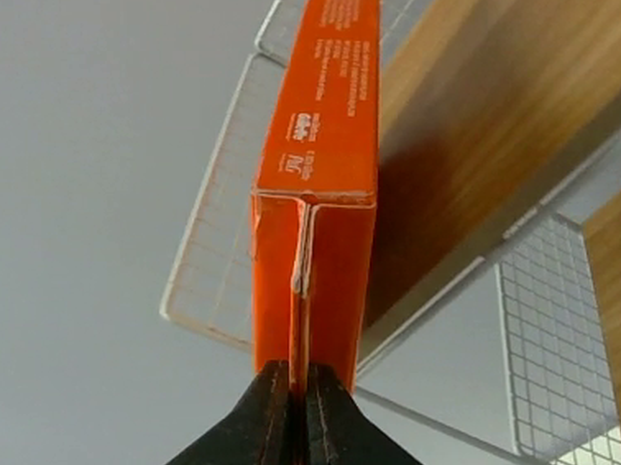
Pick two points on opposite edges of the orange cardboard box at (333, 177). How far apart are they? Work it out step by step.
Actual size ≈ 2.4 cm
Endpoints: (256, 172), (376, 180)
Size in the image = √((376 - 256)² + (180 - 172)²) = 120 px
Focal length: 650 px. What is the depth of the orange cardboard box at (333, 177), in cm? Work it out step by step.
Distance = focal length · actual size / size in the image = 650 · 2.4 / 120 = 13.0 cm
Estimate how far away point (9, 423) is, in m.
0.753
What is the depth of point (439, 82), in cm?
26.8
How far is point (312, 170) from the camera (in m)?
0.128
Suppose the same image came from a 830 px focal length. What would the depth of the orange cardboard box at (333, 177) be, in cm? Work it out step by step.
Distance = focal length · actual size / size in the image = 830 · 2.4 / 120 = 16.6 cm
